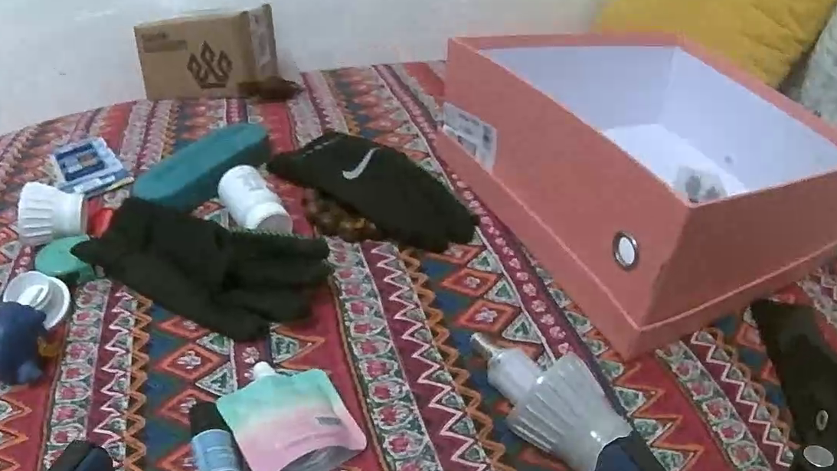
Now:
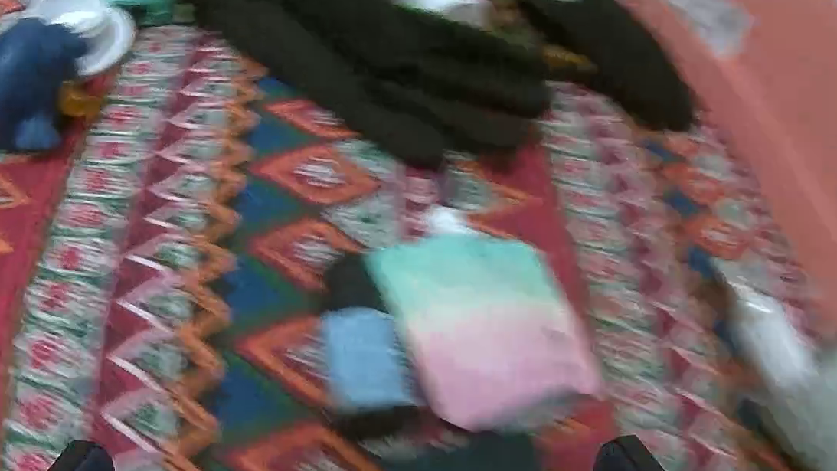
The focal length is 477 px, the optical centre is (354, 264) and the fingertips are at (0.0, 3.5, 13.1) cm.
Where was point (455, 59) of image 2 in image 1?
[264, 261]
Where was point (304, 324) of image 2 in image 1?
[188, 445]
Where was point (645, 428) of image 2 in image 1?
[408, 461]
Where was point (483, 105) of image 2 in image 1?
[283, 289]
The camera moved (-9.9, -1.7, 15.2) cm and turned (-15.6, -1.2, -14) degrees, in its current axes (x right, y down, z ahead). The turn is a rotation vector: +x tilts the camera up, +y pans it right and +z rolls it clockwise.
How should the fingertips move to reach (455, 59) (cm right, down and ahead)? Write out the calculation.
Same point in image 1: (264, 261)
Lens distortion: significant, but it mostly cancels in the depth
Corrected for the turn = (264, 261) rotated by (15.6, 1.2, 14) degrees = (290, 107)
Parallax in x = 290 - 455 = -165 px
Pixels from centre = 290 - 354 = -64 px
Depth = (focal length * move right - pixels from centre * move ahead) / parallax = (477 * (-9.9) - (-64) * 15.2) / (-165) = (-4722.3 - (-972.8)) / (-165) = -3749.5 / (-165) = 22.7 cm
Right of the camera ~ 5.2 cm
Down from the camera ~ -10.7 cm
Offset = (right, down, depth) - fingertips = (5.2, -10.7, 22.7) - (0.0, 3.5, 13.1) = (5.2, -14.2, 9.6) cm
Between the fingers? no
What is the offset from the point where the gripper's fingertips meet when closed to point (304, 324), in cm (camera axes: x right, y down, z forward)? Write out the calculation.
Same point in image 1: (188, 445)
Lens distortion: too large to triangulate
Estimated depth ~ 17.0 cm
Right of the camera = (x - centre x) * depth / focal length = (304 - 354) * 17.0 / 477 = -1.8 cm
Down from the camera = (y - centre y) * depth / focal length = (324 - 264) * 17.0 / 477 = 2.1 cm
Offset = (right, down, depth) - fingertips = (-1.8, 2.1, 17.0) - (0.0, 3.5, 13.1) = (-1.8, -1.4, 3.9) cm
Between the fingers? no
